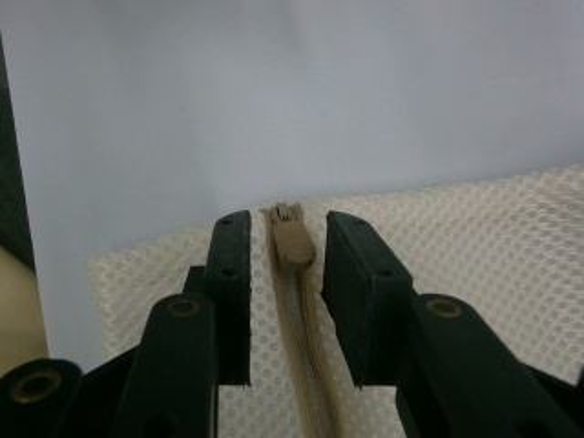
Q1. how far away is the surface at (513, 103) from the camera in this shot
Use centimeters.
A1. I'd say 16.9 centimeters.

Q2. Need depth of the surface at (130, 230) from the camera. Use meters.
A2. 0.145 meters, roughly.

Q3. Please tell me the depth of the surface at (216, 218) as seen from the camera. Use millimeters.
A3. About 150 millimeters from the camera.

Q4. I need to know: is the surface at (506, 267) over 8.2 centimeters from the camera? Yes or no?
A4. Yes.

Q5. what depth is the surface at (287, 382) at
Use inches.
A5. It's about 4.8 inches away.

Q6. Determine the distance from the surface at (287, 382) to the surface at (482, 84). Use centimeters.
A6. Around 13.9 centimeters.

